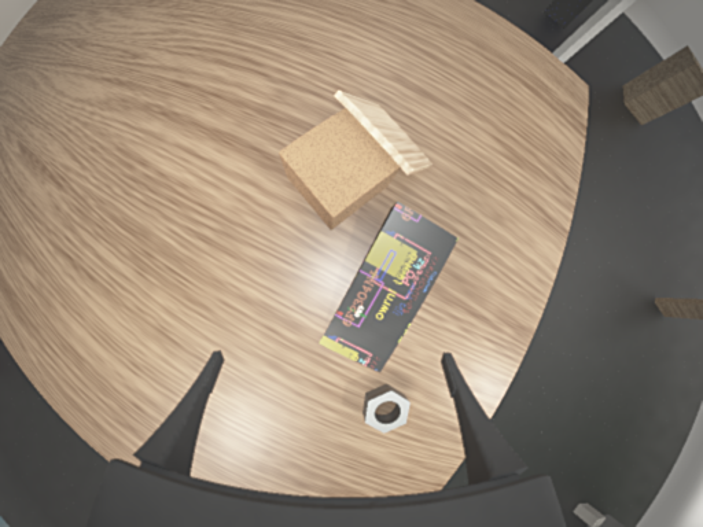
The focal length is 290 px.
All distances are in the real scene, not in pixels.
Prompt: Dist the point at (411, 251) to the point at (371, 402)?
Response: 11.4 cm

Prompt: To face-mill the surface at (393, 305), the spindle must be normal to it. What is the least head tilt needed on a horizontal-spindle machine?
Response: 80 degrees

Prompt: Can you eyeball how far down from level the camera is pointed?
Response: 84 degrees

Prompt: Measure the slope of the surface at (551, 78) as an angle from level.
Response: 0 degrees

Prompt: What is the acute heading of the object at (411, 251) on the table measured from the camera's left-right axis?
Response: 62 degrees

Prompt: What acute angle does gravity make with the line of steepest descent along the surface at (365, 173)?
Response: 90 degrees

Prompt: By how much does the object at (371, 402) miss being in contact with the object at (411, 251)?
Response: 1.1 cm

